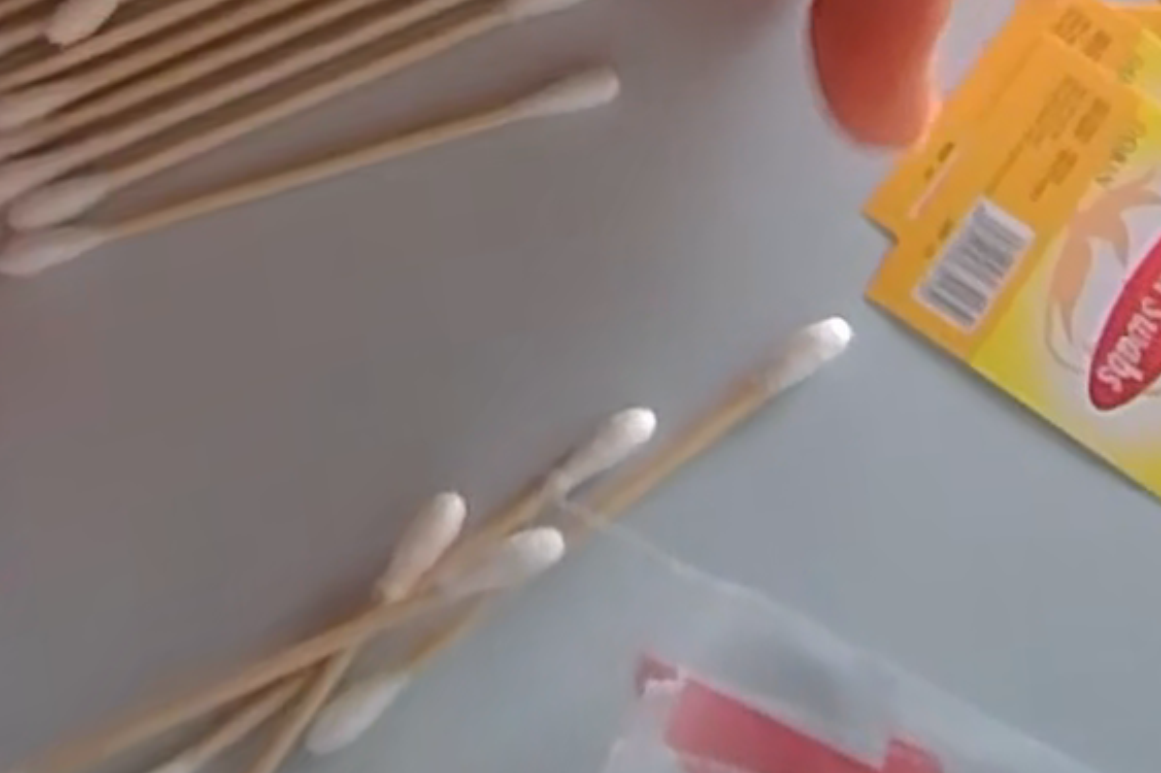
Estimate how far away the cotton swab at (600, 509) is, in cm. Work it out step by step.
Edge pixels: (306, 751), (846, 322)
Actual span ≈ 7.5 cm
Apparent span = √((846 − 306)² + (751 − 322)²) = 690 px
Focal length ≈ 1560 px
Depth = focal length × actual span ÷ apparent span = 1560 × 7.5 ÷ 690 = 17.0 cm
